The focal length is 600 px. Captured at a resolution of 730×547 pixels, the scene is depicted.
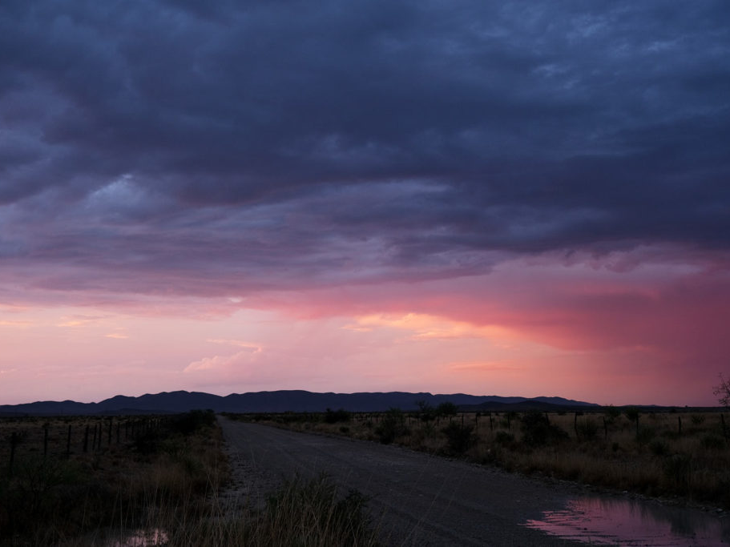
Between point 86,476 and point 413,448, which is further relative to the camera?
point 413,448

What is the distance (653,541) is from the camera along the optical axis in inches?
450

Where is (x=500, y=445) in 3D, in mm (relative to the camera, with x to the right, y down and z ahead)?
(7491, 9552, 32948)

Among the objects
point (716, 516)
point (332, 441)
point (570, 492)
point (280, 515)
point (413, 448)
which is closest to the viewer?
point (280, 515)

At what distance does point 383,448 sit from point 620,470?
18789 millimetres

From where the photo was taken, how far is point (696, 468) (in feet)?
60.1

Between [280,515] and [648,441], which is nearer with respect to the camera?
[280,515]

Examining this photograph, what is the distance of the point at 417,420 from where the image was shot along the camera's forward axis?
7647 centimetres

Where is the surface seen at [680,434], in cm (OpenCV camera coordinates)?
(1790, 916, 3355)

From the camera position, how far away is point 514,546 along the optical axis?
10809 millimetres

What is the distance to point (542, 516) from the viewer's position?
14.1 m

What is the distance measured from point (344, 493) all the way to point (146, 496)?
4.93 m

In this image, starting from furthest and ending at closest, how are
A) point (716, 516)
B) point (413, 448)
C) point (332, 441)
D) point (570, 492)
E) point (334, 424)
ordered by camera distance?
1. point (334, 424)
2. point (332, 441)
3. point (413, 448)
4. point (570, 492)
5. point (716, 516)

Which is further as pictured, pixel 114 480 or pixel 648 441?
pixel 648 441

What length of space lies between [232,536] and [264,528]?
0.46 meters

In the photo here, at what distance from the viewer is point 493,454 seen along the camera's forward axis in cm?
2763

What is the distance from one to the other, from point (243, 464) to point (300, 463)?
3170mm

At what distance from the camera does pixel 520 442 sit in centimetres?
3364

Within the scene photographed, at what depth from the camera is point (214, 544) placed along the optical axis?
6404 millimetres

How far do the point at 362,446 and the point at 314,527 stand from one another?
3158 cm

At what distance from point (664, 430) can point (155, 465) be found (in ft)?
104

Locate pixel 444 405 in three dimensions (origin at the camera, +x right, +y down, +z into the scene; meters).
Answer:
(8.47, 14.15, 63.68)

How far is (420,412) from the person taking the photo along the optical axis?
65361mm
